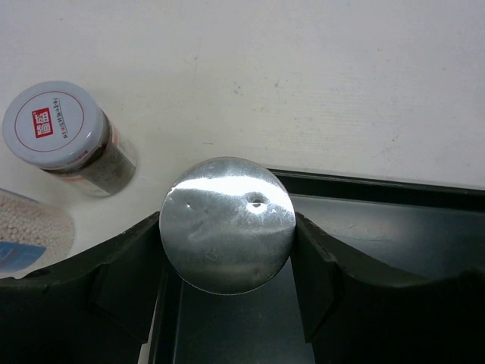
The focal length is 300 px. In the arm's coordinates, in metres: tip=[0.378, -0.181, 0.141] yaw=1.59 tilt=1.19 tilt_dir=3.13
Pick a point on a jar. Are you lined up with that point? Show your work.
Jar: pixel (57, 130)
Going straight down, the gripper lands at: (227, 219)
Error right in the picture ≈ -0.110 m
Error up in the picture ≈ 0.063 m
Picture right, in the arm's axes = (cos(yaw), sin(yaw)) = (cos(1.59), sin(1.59)) = (-0.019, 1.000)
Picture up, in the arm's axes = (-sin(yaw), cos(yaw)) = (-1.000, -0.019)
Move = error right · picture right + error up · picture up = -0.110 · (-0.019, 1.000) + 0.063 · (-1.000, -0.019) = (-0.061, -0.111) m
Goal = tip + move = (0.378, -0.181) + (-0.061, -0.111) = (0.317, -0.292) m
Distance to move = √((-0.061)² + (-0.111)²) = 0.127 m
Lined up (within 0.02 m)? 0.127 ≥ 0.02, so no
